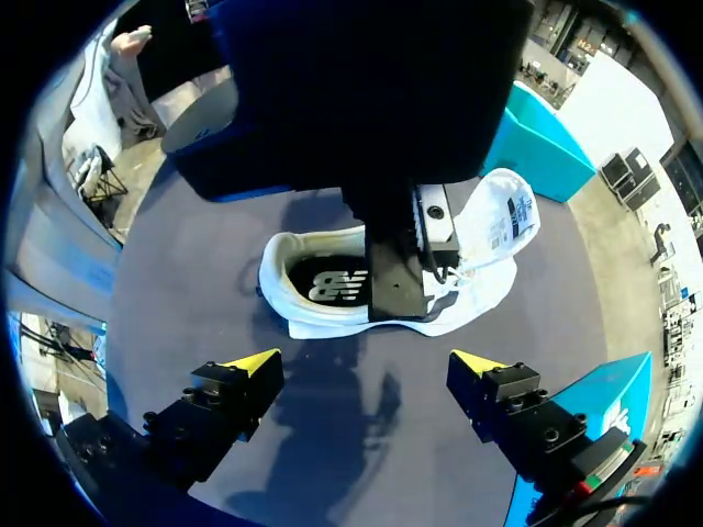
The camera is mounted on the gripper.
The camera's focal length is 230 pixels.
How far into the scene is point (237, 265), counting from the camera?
0.254 metres
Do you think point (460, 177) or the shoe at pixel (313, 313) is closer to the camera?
point (460, 177)
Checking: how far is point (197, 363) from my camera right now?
0.201 metres
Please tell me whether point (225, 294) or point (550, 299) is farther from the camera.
point (550, 299)
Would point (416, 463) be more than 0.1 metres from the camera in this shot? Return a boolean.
true
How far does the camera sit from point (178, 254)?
0.244 metres
